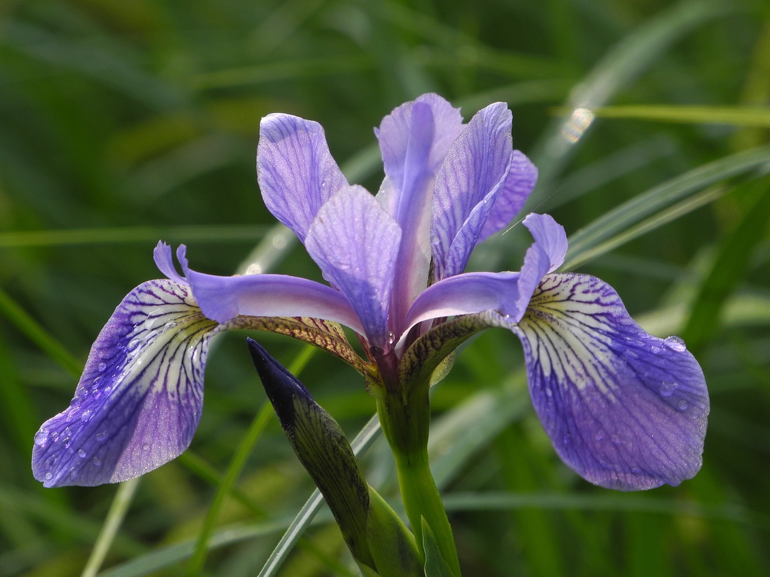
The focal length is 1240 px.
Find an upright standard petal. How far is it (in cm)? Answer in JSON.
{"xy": [414, 184], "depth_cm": 15.5}
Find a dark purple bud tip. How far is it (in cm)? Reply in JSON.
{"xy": [278, 384], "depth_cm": 13.5}
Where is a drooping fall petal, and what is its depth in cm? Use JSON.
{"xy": [612, 387], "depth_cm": 12.6}
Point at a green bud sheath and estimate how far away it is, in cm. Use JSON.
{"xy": [319, 451], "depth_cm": 13.5}
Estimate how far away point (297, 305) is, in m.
0.136
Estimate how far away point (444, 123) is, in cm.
15.6
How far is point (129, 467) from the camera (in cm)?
13.1
